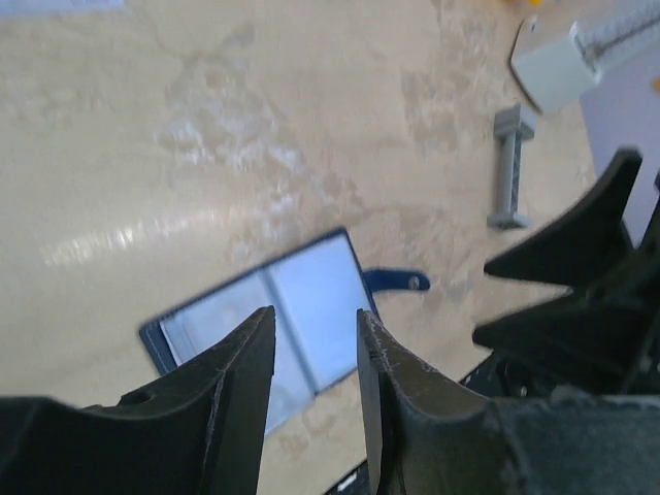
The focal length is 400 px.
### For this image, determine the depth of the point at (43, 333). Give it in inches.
7.9 in

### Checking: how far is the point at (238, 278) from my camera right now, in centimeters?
25.7 cm

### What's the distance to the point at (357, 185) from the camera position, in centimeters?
32.9 cm

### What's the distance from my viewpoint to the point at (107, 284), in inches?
8.6 in

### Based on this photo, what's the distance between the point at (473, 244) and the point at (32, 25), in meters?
0.382 m

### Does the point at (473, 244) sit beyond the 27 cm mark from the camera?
yes

